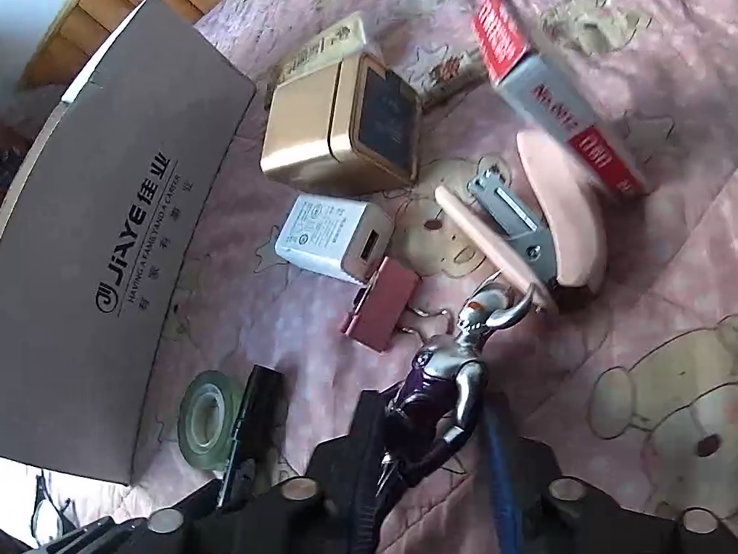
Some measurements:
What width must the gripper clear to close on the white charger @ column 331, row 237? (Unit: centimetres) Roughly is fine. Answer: 3 centimetres
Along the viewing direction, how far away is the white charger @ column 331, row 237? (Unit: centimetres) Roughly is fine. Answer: 17 centimetres
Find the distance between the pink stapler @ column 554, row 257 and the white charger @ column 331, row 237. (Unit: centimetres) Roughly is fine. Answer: 9 centimetres
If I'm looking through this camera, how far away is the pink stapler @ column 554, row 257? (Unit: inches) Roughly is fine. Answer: 5 inches
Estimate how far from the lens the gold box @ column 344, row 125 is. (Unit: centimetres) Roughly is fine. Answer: 15 centimetres
